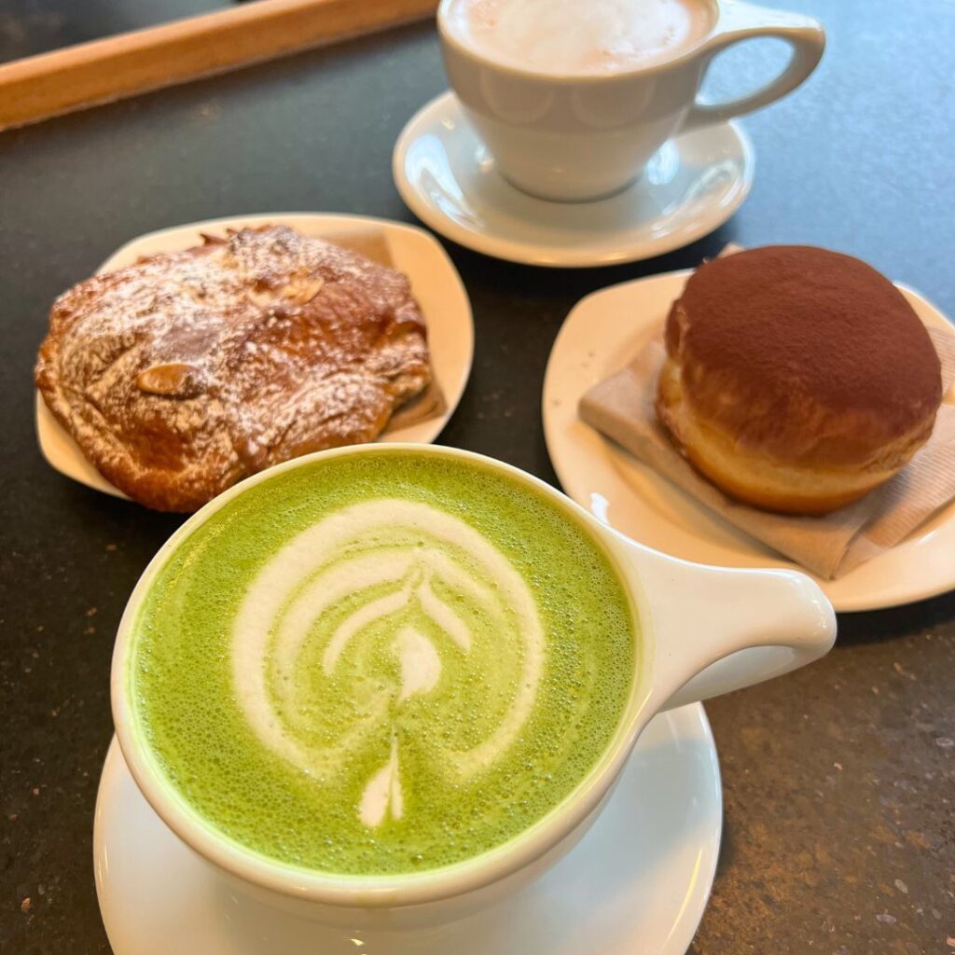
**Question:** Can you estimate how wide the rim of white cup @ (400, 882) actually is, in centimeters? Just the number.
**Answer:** 10

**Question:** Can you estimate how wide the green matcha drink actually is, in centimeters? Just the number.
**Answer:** 10

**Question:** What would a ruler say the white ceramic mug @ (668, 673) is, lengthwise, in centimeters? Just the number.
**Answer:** 13

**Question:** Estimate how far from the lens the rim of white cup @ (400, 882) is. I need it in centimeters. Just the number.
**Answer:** 24

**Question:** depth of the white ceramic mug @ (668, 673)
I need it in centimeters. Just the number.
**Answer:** 26

